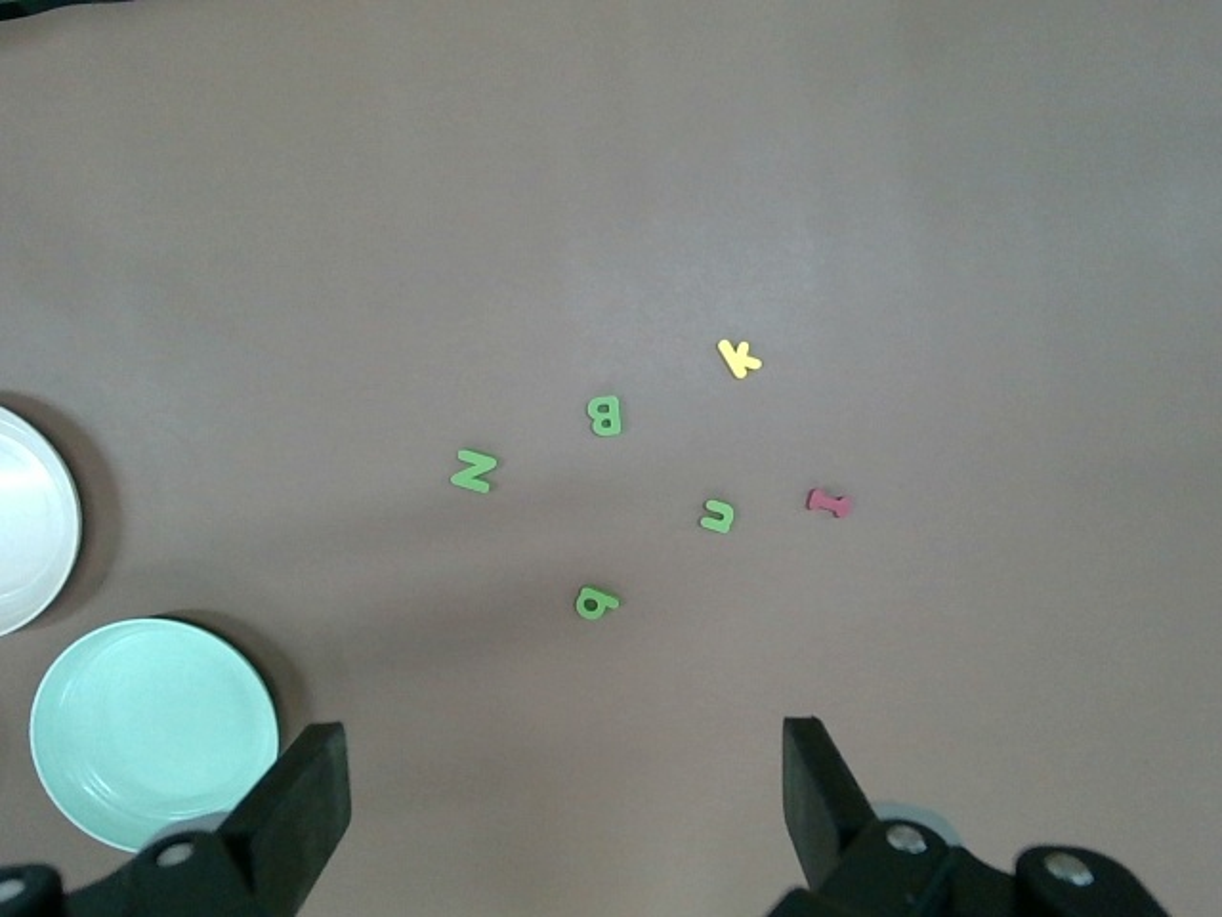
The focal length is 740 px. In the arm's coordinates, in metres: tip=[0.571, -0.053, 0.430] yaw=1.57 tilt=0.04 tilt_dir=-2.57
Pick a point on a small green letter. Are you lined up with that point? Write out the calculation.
Small green letter: pixel (604, 409)
Where the gripper would land: (607, 490)
Gap right in the image: about -0.001 m
Gap up in the image: about 0.065 m
Image right, in the arm's axes = (cos(yaw), sin(yaw)) = (cos(1.57), sin(1.57)) = (0.001, 1.000)
Image up, in the arm's axes = (-sin(yaw), cos(yaw)) = (-1.000, 0.001)
Move = gap right * image right + gap up * image up = -0.001 * (0.001, 1.000) + 0.065 * (-1.000, 0.001) = (-0.065, -0.001) m
Goal = tip + move = (0.571, -0.053) + (-0.065, -0.001) = (0.506, -0.054) m
Length of the move = sqrt((-0.065)^2 + (-0.001)^2) = 0.065 m
Lined up (within 0.02 m)? 0.065 >= 0.02, so no
